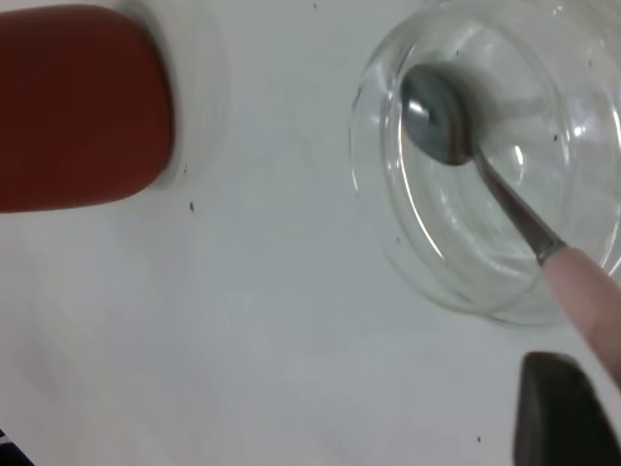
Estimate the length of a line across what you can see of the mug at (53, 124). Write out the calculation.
Actual size ≈ 8.9 cm
Edges: (41, 7), (63, 207)
Size in pixels = √((63 − 41)² + (207 − 7)²) = 201 px
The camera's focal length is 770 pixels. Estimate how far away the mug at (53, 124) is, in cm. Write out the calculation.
Depth = focal length × actual size / size in pixels = 770 × 8.9 / 201 = 34.1 cm
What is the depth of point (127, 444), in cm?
51.1
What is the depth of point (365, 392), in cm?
27.9
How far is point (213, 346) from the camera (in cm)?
37.6
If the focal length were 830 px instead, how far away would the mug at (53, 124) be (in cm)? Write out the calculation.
Depth = focal length × actual size / size in pixels = 830 × 8.9 / 201 = 36.8 cm
